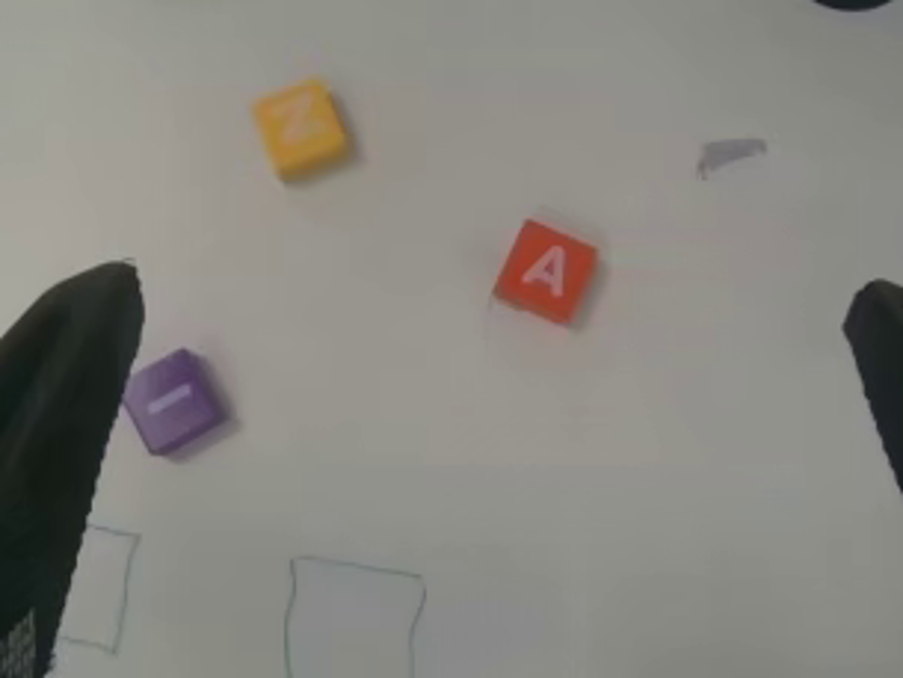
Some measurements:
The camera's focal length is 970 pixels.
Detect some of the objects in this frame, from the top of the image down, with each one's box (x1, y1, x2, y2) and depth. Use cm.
yellow letter cube: [255, 80, 349, 181], 36.8 cm
red letter cube: [494, 219, 598, 326], 35.8 cm
purple letter cube: [124, 349, 228, 456], 35.3 cm

